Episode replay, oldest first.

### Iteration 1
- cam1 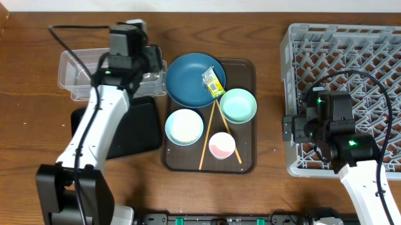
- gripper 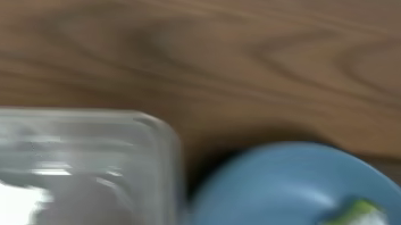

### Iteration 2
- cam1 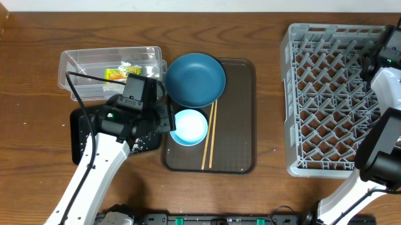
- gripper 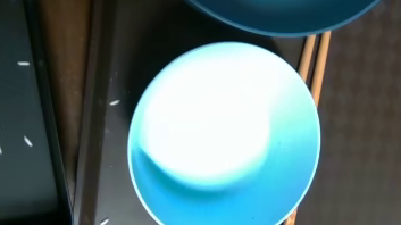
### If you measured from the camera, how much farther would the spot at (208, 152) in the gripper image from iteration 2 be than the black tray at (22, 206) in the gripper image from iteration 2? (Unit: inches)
Approx. 1.4 in

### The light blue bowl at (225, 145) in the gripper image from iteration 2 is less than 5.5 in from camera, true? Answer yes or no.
No

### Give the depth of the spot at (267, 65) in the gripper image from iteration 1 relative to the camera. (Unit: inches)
Approx. 14.1 in

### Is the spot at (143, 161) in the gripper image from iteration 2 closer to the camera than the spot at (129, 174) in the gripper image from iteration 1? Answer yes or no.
Yes

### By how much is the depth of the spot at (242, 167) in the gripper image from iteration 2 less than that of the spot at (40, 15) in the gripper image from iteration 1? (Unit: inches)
2.0 in

